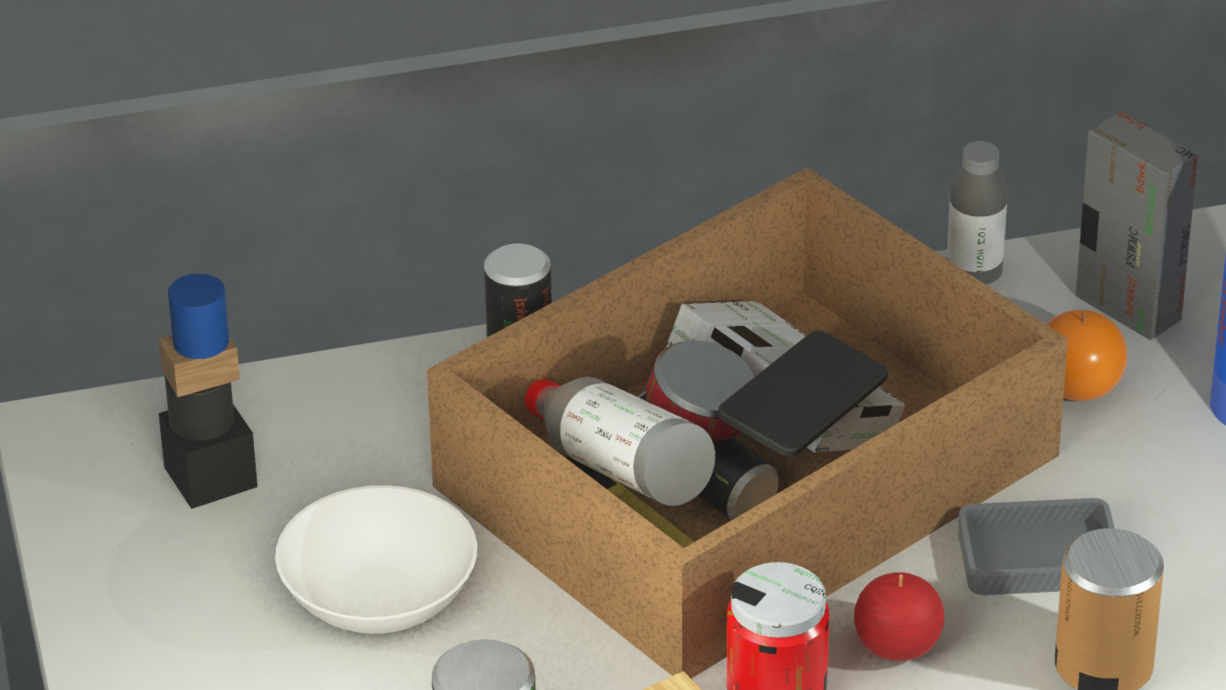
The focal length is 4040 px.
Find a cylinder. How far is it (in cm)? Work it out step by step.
Position in the image: (198, 316)
Edge pixels: (194, 273), (202, 358)
Apparent span = sqrt((202 - 194)**2 + (358 - 273)**2) = 85 px
True span ~ 6.5 cm
Distance = focal length * true span / apparent span = 4040 * 6.5 / 85 = 308.9 cm
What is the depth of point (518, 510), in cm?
311.3
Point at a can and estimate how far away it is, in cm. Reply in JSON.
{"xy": [698, 383], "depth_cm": 315.0}
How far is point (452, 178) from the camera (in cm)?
348.4
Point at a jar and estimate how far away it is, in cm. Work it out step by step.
Position in the image: (778, 630)
Edge pixels: (727, 626), (828, 626)
Apparent span = 828 - 727 = 101 px
True span ~ 7.4 cm
Distance = focal length * true span / apparent span = 4040 * 7.4 / 101 = 296.0 cm
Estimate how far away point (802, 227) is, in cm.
334.7
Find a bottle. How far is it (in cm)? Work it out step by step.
Position in the image: (978, 214)
Edge pixels: (950, 210), (1006, 213)
Apparent span = sqrt((1006 - 950)**2 + (213 - 210)**2) = 56 px
True span ~ 4.6 cm
Distance = focal length * true span / apparent span = 4040 * 4.6 / 56 = 331.9 cm
